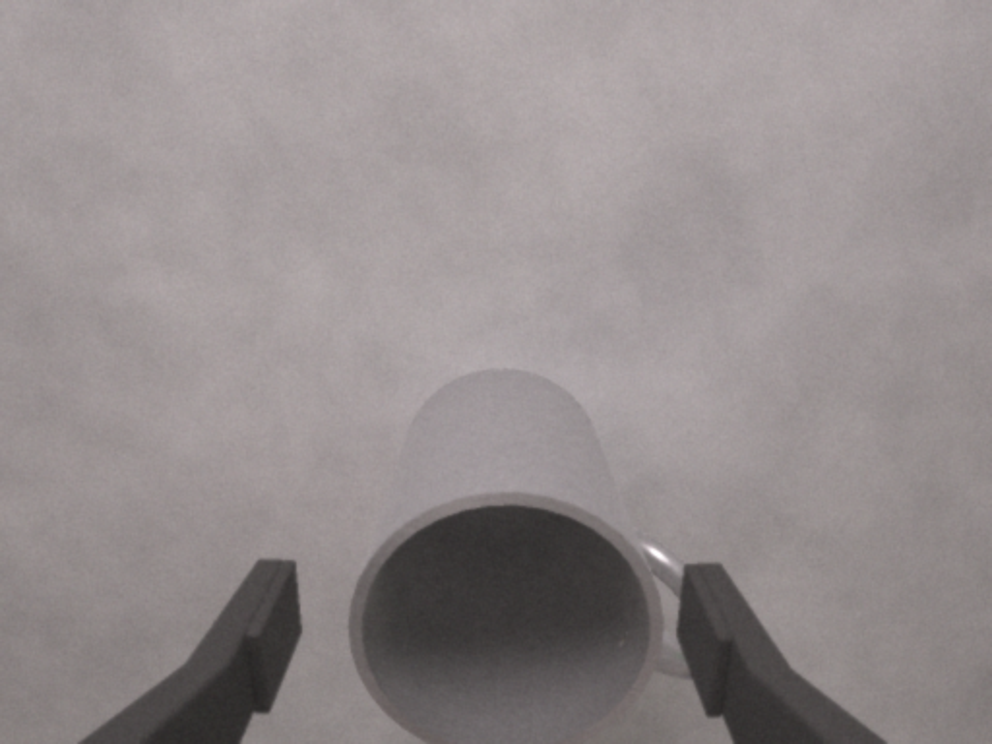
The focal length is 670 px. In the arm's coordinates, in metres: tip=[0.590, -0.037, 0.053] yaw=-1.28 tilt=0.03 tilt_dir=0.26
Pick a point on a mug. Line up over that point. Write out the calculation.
Mug: at (508, 578)
Going straight down, the gripper lands at: (491, 404)
Error right in the picture ≈ 0.006 m
Error up in the picture ≈ -0.056 m
Picture right, in the arm's axes = (cos(yaw), sin(yaw)) = (cos(-1.28), sin(-1.28)) = (0.287, -0.958)
Picture up, in the arm's axes = (-sin(yaw), cos(yaw)) = (0.958, 0.287)
Move = error right · picture right + error up · picture up = 0.006 · (0.287, -0.958) + (-0.056) · (0.958, 0.287) = (-0.052, -0.022) m
Target = tip + move = (0.590, -0.037) + (-0.052, -0.022) = (0.538, -0.059) m
Length of the move = √((-0.052)² + (-0.022)²) = 0.056 m
Lined up before the move (within 0.02 m)? 0.056 ≥ 0.02, so no
